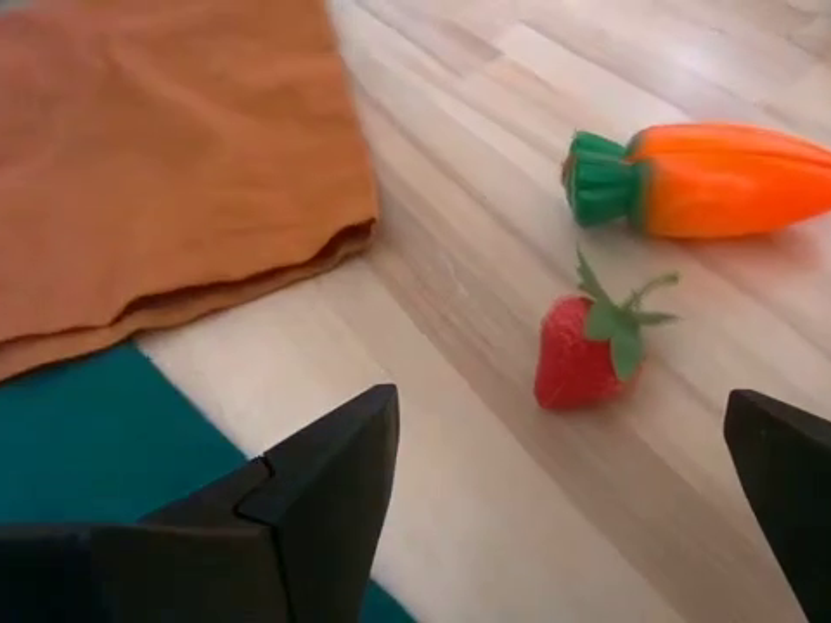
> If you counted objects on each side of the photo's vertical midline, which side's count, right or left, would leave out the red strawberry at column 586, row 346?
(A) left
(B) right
A
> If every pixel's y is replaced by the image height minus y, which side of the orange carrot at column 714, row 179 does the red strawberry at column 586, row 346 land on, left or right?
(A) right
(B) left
B
